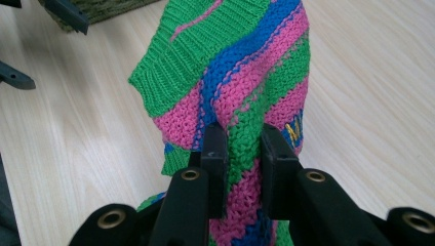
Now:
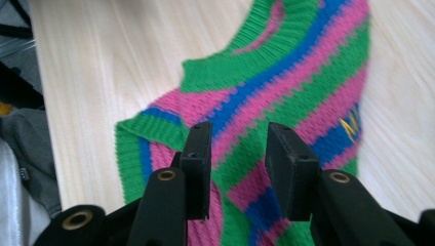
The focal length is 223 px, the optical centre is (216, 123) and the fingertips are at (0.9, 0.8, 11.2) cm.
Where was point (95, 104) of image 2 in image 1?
[49, 159]
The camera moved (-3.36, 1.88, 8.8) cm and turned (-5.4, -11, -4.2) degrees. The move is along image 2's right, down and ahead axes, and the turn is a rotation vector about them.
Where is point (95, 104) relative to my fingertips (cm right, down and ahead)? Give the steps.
Same point in image 1: (49, 159)
Lens distortion: small, but the point shifts too little to triangulate reliably
Estimated depth ≈ 17.6 cm
Right of the camera = (x − centre x) × depth / focal length = (95 − 216) × 17.6 / 223 = -9.5 cm
Down from the camera = (y − centre y) × depth / focal length = (104 − 123) × 17.6 / 223 = -1.5 cm
From the fingertips = (right, down, depth) − fingertips = (-9.5, -1.5, 17.6) − (0.9, 0.8, 11.2) = (-10.4, -2.3, 6.4) cm
Between the fingers? no
